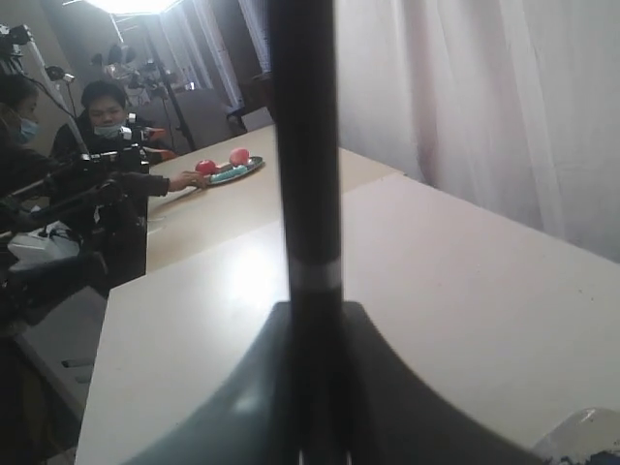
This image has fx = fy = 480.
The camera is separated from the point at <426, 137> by 120 centimeters.
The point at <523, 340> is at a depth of 58 centimeters.
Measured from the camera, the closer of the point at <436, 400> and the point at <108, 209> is the point at <436, 400>.
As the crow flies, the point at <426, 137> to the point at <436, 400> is 118 centimeters.
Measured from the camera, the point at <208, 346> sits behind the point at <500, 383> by 24 centimeters.
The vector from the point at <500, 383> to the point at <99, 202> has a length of 119 centimeters.
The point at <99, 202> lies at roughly 137 centimeters from the camera.
